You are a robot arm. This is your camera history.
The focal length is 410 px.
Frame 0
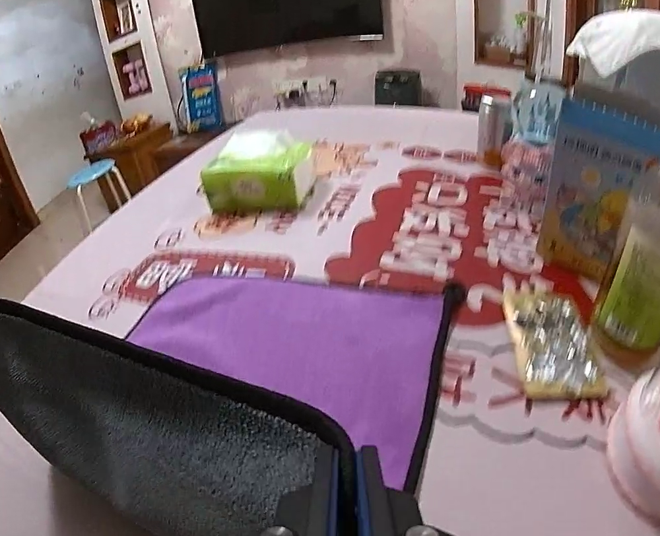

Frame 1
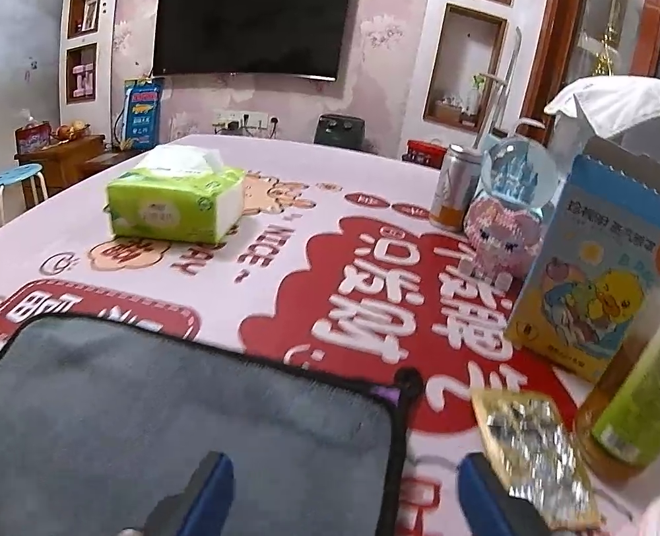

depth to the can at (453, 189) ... 52cm
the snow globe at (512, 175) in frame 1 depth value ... 47cm
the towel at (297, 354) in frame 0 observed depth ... 32cm
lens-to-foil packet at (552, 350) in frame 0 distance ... 29cm
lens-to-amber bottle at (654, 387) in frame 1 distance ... 17cm
